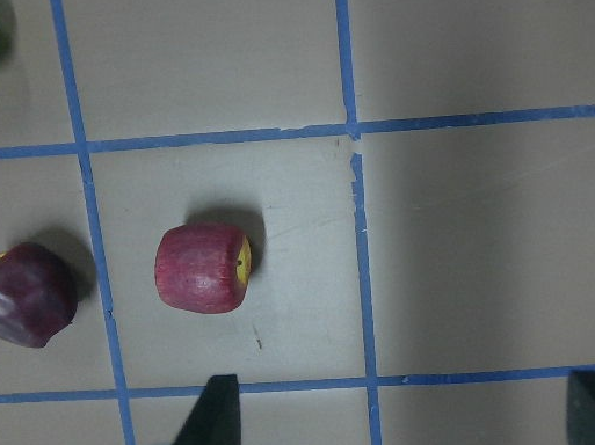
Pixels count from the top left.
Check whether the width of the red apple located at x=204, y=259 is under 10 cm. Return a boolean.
True

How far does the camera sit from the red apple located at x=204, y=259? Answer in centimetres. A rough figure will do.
43

